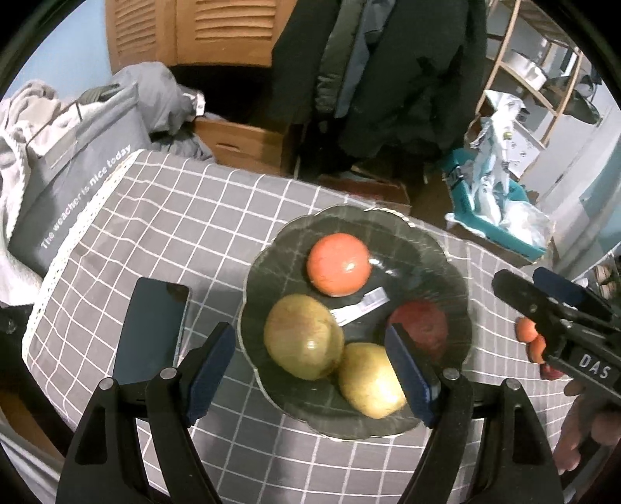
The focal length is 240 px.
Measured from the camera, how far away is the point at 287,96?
1.406 ft

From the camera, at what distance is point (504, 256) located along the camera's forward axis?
477 millimetres

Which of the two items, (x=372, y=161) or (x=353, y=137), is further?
(x=372, y=161)

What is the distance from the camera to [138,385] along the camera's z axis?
0.062 meters

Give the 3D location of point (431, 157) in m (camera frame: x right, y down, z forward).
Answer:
(0.311, -0.265, 0.508)

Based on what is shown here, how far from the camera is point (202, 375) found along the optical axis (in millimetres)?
72

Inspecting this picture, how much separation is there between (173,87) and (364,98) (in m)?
0.491

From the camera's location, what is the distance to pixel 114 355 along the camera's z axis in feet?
0.611

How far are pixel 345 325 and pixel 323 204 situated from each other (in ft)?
0.517

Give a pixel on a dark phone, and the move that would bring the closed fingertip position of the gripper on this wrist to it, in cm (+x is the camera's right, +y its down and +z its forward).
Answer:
[150, 330], offset (-17.0, 3.8, 7.6)

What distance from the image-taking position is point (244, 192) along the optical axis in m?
0.299

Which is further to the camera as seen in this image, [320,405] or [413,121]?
[413,121]

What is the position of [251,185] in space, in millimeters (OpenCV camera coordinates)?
(-76, -101, 301)

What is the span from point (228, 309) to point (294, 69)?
47.5cm

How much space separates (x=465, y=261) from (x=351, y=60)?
408mm

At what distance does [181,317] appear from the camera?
0.731 ft

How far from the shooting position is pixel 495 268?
12.16 inches
